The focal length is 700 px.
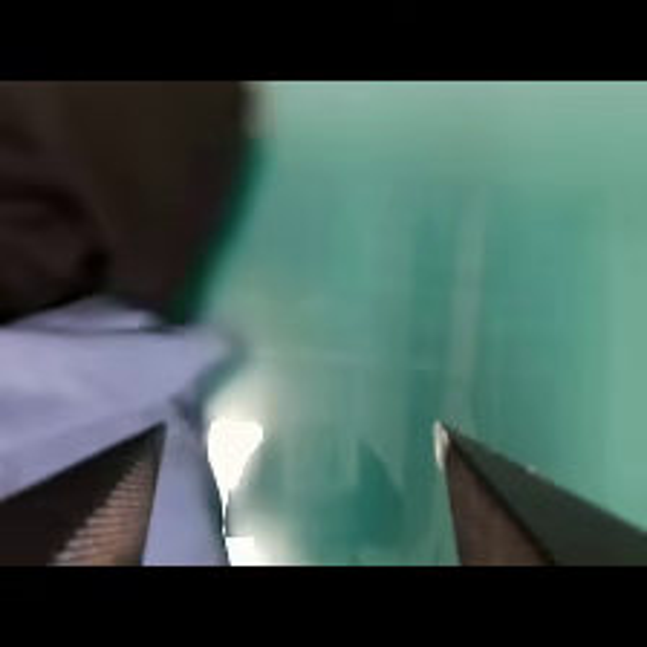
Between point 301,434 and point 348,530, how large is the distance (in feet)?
0.143

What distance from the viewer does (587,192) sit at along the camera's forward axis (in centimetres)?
30.4

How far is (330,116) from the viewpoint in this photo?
0.322 metres

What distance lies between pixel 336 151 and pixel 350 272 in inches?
2.31

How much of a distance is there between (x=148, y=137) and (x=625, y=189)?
21.0 cm

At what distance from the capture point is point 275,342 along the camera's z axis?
301 millimetres

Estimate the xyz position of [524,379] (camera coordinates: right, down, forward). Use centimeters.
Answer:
(9.3, 1.9, 28.9)

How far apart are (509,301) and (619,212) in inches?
2.56

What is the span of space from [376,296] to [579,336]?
86 millimetres

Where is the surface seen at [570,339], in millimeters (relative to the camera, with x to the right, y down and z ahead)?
(112, 2, 290)

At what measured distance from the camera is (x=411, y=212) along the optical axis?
308 mm

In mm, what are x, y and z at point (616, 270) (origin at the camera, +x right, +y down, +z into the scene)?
(134, -28, 295)

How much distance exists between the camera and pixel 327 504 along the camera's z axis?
0.288 m

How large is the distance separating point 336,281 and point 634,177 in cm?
13.8

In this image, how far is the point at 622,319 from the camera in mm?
291

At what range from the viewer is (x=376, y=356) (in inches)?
11.62

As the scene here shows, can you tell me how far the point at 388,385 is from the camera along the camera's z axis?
0.293m

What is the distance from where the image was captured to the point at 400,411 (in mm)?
293
